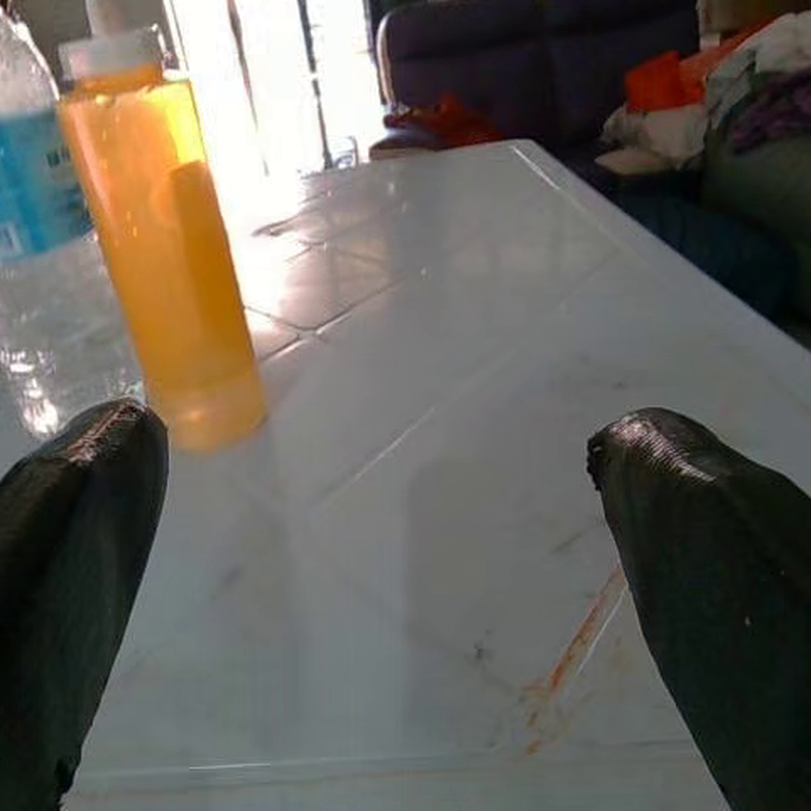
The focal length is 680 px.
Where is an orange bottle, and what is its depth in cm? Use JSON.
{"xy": [130, 125], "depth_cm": 24.2}
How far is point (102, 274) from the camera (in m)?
0.303
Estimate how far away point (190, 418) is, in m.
0.308
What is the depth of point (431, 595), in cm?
20.9
